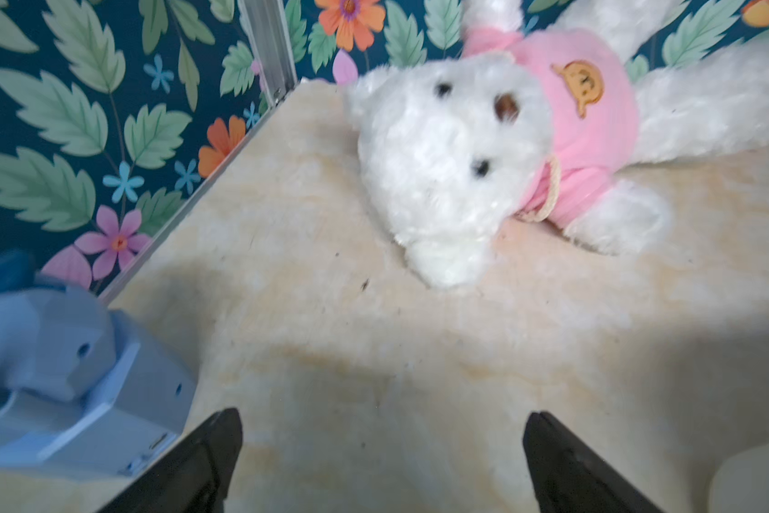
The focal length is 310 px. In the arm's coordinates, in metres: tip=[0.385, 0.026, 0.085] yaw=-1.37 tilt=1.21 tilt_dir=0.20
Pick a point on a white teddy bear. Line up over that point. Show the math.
White teddy bear: pixel (445, 167)
Going straight down, the gripper lands at: (387, 470)
Offset right in the image: about 0.033 m
Offset up in the image: about 0.122 m
Image right, in the arm's axes = (cos(yaw), sin(yaw)) = (cos(-1.37), sin(-1.37)) = (0.199, -0.980)
Image up, in the arm's axes = (-sin(yaw), cos(yaw)) = (0.980, 0.199)
Move = offset right * image right + offset up * image up = 0.033 * (0.199, -0.980) + 0.122 * (0.980, 0.199) = (0.126, -0.008) m
New position = tip + move = (0.385, 0.026) + (0.126, -0.008) = (0.511, 0.018) m
Distance to move = sqrt(0.126^2 + (-0.008)^2) = 0.126 m
Lined up before the move (within 0.02 m)? 0.126 >= 0.02, so no
